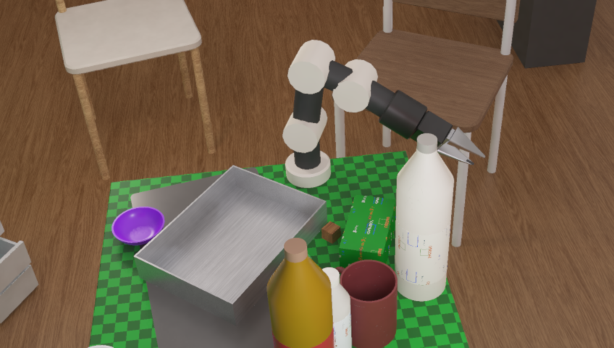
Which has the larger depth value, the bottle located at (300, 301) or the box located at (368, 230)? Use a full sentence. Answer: Out of the bottle located at (300, 301) and the box located at (368, 230), the one further from the camera is the box.
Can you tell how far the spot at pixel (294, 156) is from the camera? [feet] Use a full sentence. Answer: The distance between the lens and the spot at pixel (294, 156) is 5.2 feet.
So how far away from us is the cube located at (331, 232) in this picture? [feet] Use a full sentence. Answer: In camera coordinates, the cube located at (331, 232) has a depth of 4.8 feet.
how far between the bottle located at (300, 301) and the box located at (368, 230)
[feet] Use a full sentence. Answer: In the real scene, the bottle located at (300, 301) and the box located at (368, 230) are separated by 1.2 feet, point to point.
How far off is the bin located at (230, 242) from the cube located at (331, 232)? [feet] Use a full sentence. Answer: Going straight from the cube located at (331, 232) to the bin located at (230, 242) covers 0.6 feet.
